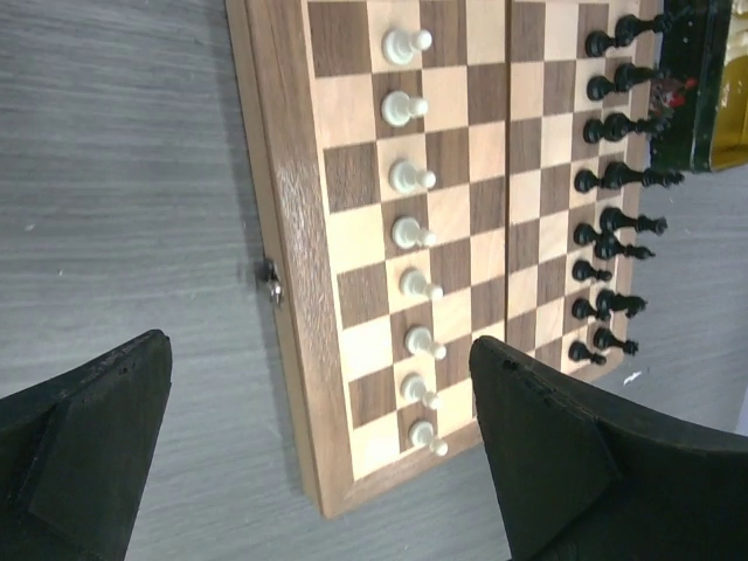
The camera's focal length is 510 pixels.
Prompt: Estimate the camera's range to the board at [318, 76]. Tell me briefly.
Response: Its depth is about 8.8 inches.

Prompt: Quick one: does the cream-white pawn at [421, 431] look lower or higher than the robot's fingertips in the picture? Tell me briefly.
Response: In the picture, the cream-white pawn at [421, 431] appears lower than the robot's fingertips.

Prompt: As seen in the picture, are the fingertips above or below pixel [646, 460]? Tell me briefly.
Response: In the picture, the fingertips are above pixel [646, 460].

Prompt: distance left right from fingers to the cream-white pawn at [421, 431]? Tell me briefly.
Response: 2.3 inches to the right to line up with the cream-white pawn at [421, 431].

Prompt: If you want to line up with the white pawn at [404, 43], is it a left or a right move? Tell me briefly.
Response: It's right for the white pawn at [404, 43].

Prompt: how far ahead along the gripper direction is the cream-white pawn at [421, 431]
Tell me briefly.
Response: Approx. 1.7 inches.

